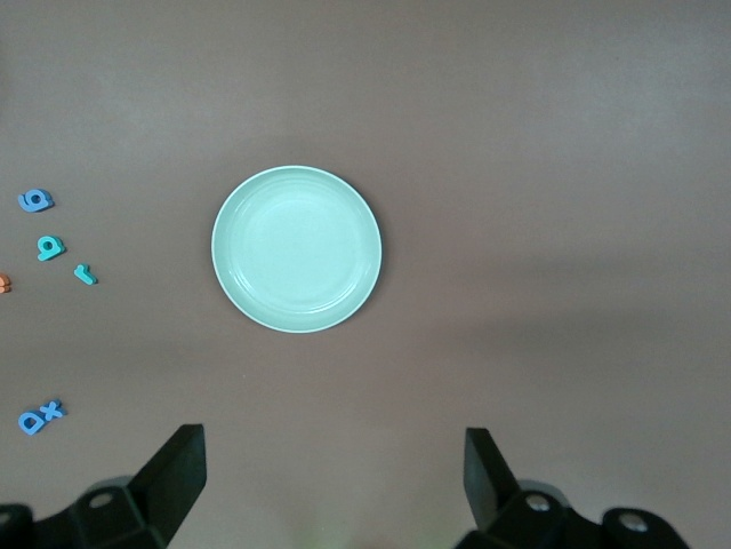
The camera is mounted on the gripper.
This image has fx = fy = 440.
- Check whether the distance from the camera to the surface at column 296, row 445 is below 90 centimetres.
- yes
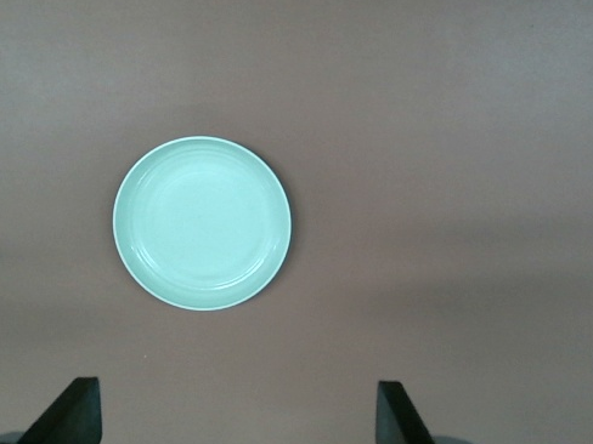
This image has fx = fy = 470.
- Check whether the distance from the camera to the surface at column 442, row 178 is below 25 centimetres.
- no
